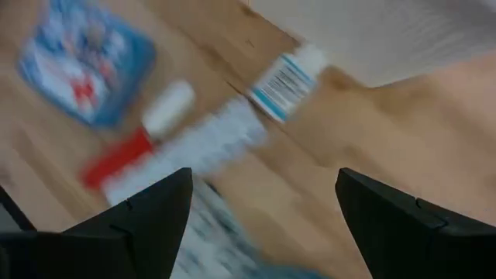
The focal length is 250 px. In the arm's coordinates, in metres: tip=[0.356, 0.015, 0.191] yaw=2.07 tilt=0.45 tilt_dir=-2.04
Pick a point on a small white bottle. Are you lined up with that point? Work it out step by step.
Small white bottle: pixel (288, 75)
Spot straight below the gripper: (299, 157)
Gap right in the image ≈ -0.013 m
Gap up in the image ≈ 0.097 m
Image right, in the arm's axes = (cos(yaw), sin(yaw)) = (cos(2.07), sin(2.07)) = (-0.479, 0.878)
Image up, in the arm's axes = (-sin(yaw), cos(yaw)) = (-0.878, -0.479)
Move = gap right × image right + gap up × image up = -0.013 × (-0.479, 0.878) + 0.097 × (-0.878, -0.479) = (-0.079, -0.058) m
Goal = tip + move = (0.356, 0.015) + (-0.079, -0.058) = (0.277, -0.043) m
Length of the move = √((-0.079)² + (-0.058)²) = 0.098 m
Lined up (within 0.02 m)? 0.098 ≥ 0.02, so no
